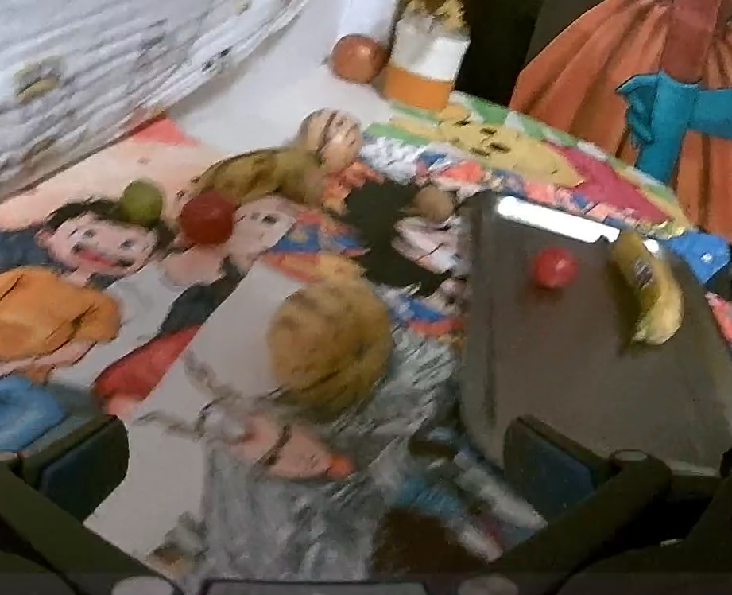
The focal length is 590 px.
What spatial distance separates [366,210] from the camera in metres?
0.422

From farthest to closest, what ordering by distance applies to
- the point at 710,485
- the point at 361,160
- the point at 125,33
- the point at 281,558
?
the point at 361,160, the point at 125,33, the point at 281,558, the point at 710,485

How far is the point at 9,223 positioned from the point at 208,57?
0.706ft

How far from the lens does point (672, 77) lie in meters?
0.809

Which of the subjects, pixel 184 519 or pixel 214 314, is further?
pixel 214 314

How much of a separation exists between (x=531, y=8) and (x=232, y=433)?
0.859 m

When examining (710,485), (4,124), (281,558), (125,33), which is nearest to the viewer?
(710,485)

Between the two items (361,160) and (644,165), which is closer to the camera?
(361,160)

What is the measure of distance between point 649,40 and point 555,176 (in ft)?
1.381

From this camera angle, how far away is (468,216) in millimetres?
447

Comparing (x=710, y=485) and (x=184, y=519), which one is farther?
(x=184, y=519)

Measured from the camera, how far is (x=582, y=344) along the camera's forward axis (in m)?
0.355

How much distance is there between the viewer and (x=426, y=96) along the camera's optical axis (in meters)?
0.649

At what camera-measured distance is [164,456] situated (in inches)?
8.08

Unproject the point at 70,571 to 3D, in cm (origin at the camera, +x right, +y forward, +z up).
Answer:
(-3.5, 5.9, -3.4)

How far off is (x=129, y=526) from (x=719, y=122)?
98.8 centimetres

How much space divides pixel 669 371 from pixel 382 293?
19.9cm

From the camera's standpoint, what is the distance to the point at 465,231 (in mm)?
431

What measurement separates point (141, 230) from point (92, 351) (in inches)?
4.24

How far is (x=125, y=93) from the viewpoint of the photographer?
1.100ft

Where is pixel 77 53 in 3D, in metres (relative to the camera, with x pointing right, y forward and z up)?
(-0.155, 0.272, 0.132)

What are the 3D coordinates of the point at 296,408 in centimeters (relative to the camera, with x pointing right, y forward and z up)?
(-3.0, 24.8, -4.8)

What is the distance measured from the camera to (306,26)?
0.627m
